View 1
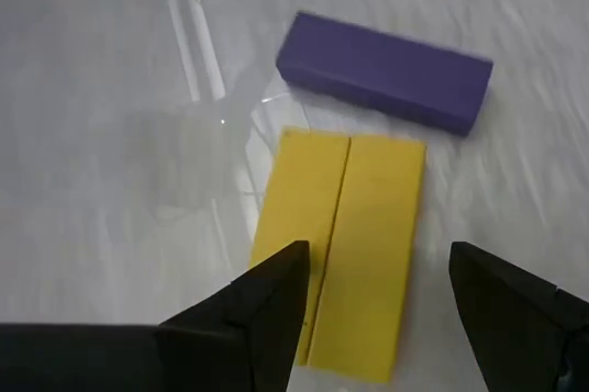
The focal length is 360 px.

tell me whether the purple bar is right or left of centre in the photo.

Right

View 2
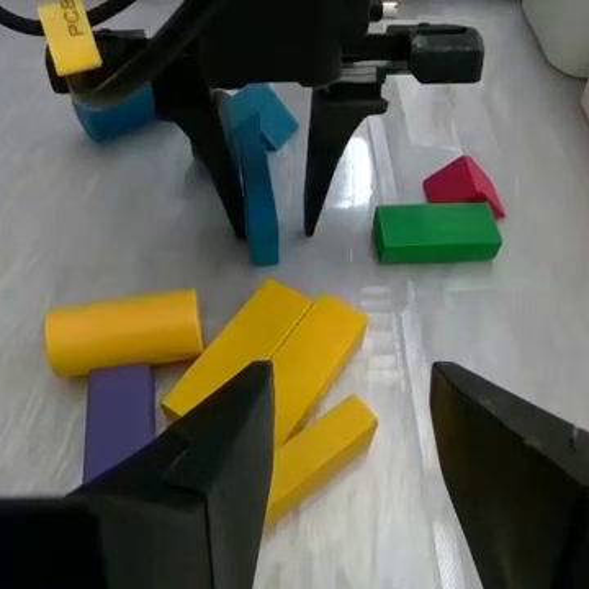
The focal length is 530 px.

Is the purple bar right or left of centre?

Left

